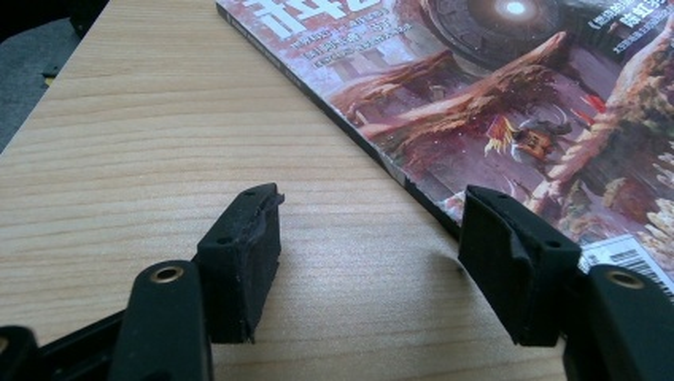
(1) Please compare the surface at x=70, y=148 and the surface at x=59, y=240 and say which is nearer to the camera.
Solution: surface at x=59, y=240
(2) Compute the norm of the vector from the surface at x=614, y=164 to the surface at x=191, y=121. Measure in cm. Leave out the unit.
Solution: 16.4
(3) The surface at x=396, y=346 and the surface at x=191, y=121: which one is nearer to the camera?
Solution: surface at x=396, y=346
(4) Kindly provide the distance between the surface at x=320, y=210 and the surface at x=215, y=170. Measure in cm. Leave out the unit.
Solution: 4.1
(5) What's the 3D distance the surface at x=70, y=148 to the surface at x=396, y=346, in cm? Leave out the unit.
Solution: 13.5
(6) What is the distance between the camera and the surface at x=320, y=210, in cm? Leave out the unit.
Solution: 11.8
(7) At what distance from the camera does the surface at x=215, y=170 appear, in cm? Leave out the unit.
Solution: 12.5
